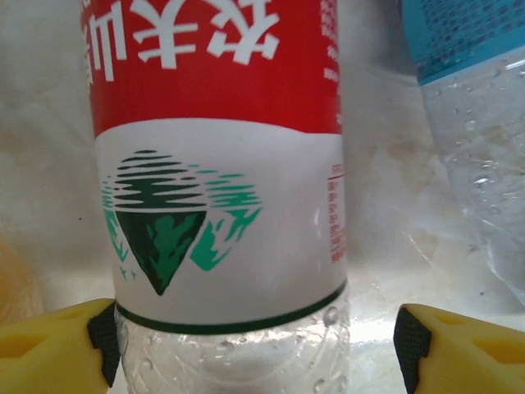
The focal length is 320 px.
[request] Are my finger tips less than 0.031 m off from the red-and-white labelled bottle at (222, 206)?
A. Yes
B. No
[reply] B.
